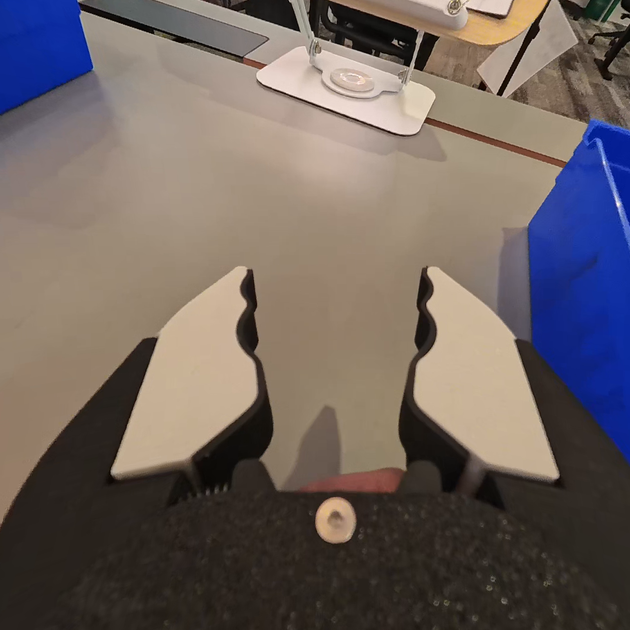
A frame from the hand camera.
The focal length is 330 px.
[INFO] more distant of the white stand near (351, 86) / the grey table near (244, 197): the white stand
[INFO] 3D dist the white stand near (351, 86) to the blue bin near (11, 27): 33.9 cm
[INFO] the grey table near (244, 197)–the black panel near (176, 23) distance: 40.7 cm
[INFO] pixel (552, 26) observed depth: 155.9 cm
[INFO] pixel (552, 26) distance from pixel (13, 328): 252.1 cm
